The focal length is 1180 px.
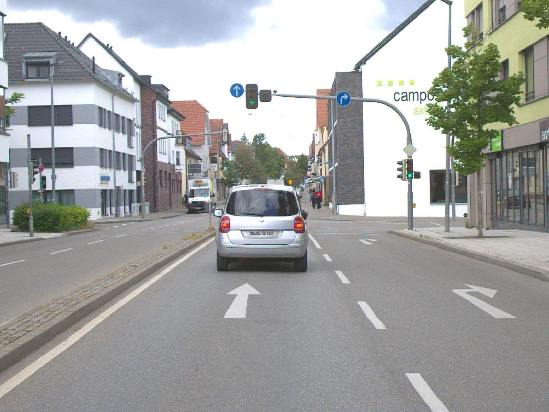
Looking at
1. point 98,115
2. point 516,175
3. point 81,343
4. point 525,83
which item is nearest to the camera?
point 81,343

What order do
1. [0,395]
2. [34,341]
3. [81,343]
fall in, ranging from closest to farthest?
[0,395]
[34,341]
[81,343]

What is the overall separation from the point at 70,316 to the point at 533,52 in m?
30.6

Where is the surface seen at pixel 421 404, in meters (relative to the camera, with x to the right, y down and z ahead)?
(1.06, 1.42, 8.50)

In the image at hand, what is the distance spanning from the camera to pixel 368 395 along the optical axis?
8871mm

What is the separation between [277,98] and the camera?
48741 mm

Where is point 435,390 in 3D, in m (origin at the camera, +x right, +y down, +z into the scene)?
(1.23, 1.41, 9.00)

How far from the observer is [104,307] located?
47.0 feet

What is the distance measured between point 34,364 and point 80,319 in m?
2.65

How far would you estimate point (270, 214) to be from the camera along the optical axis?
66.9ft

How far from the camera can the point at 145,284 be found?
60.2 ft

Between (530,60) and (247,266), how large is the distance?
2356cm

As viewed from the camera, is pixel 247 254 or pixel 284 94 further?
pixel 284 94

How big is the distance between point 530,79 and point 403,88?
36.8m

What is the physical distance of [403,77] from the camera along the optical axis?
78.0 m

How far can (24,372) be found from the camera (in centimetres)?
978

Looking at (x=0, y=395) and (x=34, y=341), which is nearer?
(x=0, y=395)

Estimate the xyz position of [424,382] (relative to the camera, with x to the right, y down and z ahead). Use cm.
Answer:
(121, 141, 946)

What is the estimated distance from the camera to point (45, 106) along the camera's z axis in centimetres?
7771

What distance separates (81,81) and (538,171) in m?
43.2

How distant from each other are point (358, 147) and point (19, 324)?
65840mm

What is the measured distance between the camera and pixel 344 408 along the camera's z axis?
8.35 m

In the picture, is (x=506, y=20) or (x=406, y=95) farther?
(x=406, y=95)
